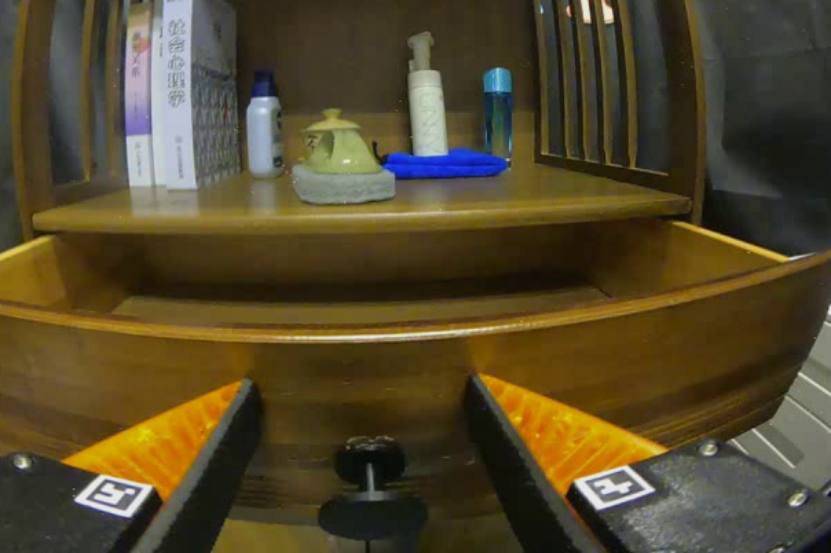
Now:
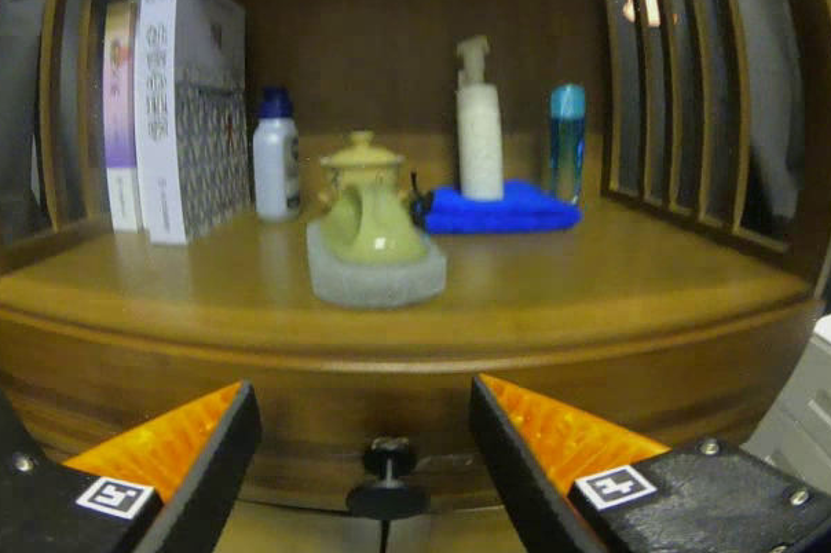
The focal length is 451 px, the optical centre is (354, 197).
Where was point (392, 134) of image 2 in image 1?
[356, 111]
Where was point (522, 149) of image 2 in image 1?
[466, 124]
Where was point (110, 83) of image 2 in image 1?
[132, 67]
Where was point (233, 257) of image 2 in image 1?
[236, 193]
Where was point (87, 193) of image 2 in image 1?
[110, 155]
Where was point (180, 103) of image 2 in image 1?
[194, 80]
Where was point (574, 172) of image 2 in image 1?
[504, 136]
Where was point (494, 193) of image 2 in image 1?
[439, 152]
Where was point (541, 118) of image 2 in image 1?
[477, 96]
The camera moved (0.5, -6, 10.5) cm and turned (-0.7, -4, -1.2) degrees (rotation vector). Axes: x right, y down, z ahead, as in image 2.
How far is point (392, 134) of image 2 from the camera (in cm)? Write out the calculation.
In image 1: (356, 111)
Lens distortion: too large to triangulate
Depth ≈ 50.5 cm
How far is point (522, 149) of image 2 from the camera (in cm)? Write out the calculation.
In image 1: (466, 124)
Lens distortion: too large to triangulate
Depth ≈ 49.5 cm
